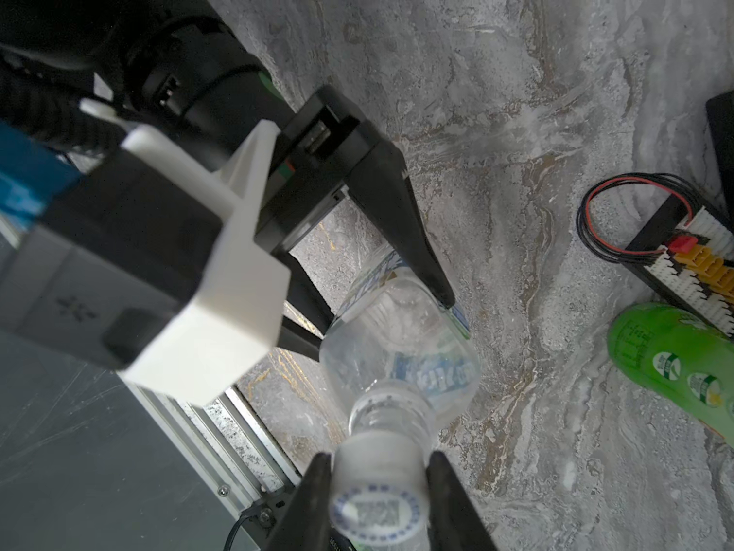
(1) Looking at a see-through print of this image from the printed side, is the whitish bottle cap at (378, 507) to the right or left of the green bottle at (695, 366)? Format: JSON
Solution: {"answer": "left"}
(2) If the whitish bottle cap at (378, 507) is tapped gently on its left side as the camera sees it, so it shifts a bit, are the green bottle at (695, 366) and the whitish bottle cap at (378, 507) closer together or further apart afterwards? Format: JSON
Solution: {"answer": "closer together"}
